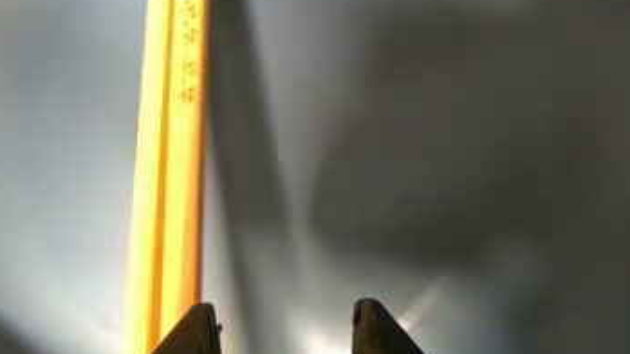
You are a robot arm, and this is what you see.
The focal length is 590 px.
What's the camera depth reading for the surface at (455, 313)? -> 13.3 centimeters.
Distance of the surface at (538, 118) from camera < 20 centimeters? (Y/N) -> Y.
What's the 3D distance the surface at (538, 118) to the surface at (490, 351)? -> 5.0 centimeters.
